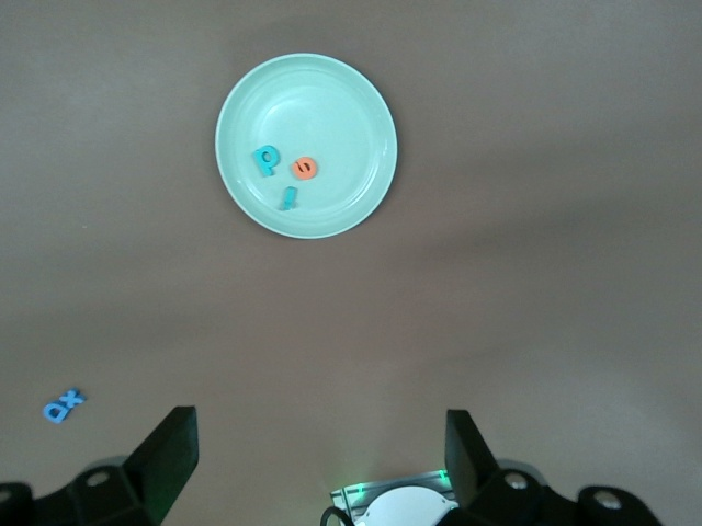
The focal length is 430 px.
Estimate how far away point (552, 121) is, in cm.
48.8
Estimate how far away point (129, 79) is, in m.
0.46
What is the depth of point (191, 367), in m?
0.59
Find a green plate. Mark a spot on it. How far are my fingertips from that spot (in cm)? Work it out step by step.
Where the fingertips would meet: at (325, 419), depth ≈ 16.4 cm
Green plate: at (329, 109), depth ≈ 47.1 cm
Forward = object depth − fingertip depth = 47.1 − 16.4 = 30.7 cm
Right of the fingertips ≈ -1.6 cm
Down from the fingertips ≈ -23.3 cm
Distance = √(forward² + right² + down²) = √(30.7² + (-1.6)² + (-23.3)²) = 38.6 cm
